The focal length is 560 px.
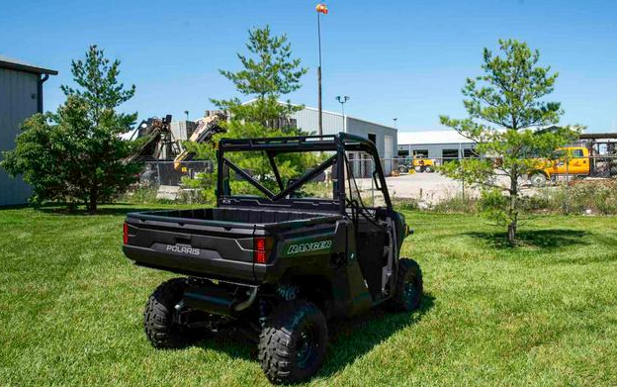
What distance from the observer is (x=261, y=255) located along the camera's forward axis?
4.01 metres

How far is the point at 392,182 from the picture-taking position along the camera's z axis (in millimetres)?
33454

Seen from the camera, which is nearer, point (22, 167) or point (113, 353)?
point (113, 353)

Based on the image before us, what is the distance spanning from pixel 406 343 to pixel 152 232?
2493mm

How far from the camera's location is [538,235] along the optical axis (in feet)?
39.6

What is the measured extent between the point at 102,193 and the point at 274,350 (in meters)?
15.3

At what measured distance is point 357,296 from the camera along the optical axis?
16.4ft

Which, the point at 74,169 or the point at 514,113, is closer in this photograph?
the point at 514,113

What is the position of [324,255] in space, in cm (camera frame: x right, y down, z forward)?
(13, 51, 457)

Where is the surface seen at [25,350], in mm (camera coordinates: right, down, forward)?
(-2565, 1423, 5087)

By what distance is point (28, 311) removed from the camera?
6401 mm

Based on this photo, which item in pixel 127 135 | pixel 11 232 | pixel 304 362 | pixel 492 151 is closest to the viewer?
pixel 304 362

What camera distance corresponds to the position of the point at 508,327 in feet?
18.7

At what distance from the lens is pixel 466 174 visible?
35.0ft

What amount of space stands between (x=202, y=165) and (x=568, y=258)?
1863 centimetres

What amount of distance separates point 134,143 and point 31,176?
11.3 ft

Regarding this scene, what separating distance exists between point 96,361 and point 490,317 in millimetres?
3978

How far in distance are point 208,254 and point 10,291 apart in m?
4.45

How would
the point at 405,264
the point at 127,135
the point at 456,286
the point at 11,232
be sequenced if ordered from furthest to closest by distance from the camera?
the point at 127,135
the point at 11,232
the point at 456,286
the point at 405,264

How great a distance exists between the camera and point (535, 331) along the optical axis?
556 cm

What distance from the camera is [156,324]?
16.5 ft

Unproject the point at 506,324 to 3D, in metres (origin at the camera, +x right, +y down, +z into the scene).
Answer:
(2.04, 1.34, 5.81)

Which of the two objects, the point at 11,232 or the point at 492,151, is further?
the point at 11,232
